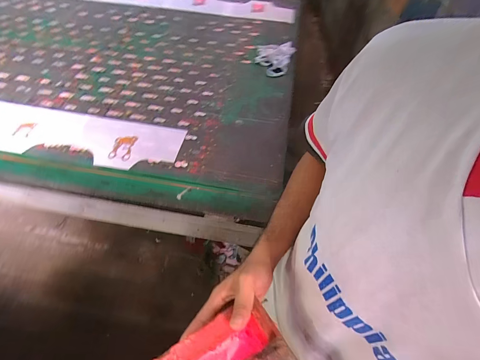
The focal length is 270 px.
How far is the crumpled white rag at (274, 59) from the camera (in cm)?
97.2
